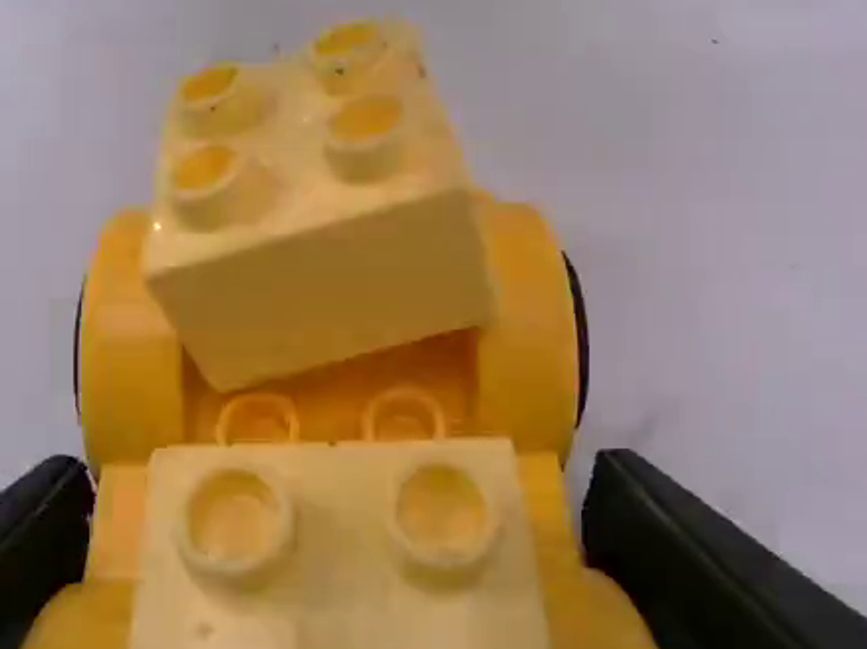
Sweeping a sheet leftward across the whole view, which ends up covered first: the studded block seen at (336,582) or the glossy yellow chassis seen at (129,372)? The studded block
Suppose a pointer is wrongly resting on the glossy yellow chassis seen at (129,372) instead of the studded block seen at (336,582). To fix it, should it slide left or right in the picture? Right
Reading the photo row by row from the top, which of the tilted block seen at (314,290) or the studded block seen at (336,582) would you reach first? The tilted block
